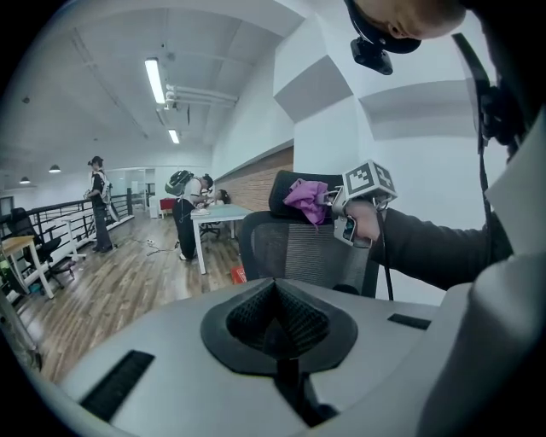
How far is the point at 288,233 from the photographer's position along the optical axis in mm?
404

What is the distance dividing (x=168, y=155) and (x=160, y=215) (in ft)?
7.514

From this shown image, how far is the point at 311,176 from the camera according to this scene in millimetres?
460

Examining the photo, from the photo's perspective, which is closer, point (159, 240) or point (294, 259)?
point (294, 259)

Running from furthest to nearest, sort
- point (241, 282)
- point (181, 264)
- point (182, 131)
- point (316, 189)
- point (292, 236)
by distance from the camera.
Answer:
point (182, 131) > point (181, 264) > point (241, 282) > point (292, 236) > point (316, 189)

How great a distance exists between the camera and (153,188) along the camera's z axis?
3.581m

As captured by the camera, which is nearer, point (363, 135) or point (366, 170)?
point (366, 170)

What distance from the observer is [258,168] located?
5.335 feet

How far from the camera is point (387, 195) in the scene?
17.7 cm

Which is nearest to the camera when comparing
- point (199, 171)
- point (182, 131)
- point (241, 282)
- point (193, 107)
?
point (241, 282)

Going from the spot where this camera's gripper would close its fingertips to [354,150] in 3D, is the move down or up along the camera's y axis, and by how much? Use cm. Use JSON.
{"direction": "up", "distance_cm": 31.9}

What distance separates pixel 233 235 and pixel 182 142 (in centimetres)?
404.9

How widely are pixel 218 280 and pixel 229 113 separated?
330.3 centimetres

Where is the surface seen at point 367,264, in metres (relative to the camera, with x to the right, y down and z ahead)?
(0.371, 0.191, 0.418)

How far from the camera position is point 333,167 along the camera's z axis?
0.542 m

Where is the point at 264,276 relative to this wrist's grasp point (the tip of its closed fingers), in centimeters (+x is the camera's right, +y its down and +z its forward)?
(-3.0, 12.8, 25.0)

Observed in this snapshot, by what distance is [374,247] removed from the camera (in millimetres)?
187

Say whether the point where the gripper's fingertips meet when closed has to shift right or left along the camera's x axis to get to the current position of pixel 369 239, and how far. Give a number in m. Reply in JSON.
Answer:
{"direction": "right", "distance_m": 0.174}

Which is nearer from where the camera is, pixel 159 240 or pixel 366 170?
pixel 366 170

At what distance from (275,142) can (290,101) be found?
44.4 cm

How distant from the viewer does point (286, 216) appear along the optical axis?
408mm

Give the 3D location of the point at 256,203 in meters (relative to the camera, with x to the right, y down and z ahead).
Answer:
(-0.220, -0.162, 1.760)

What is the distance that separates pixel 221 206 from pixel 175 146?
377.8cm

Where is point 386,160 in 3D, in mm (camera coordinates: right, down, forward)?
(547, -262, 472)

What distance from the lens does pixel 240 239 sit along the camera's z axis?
36.9cm

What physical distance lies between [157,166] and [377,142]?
573.4 cm

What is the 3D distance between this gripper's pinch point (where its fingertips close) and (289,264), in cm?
29.2
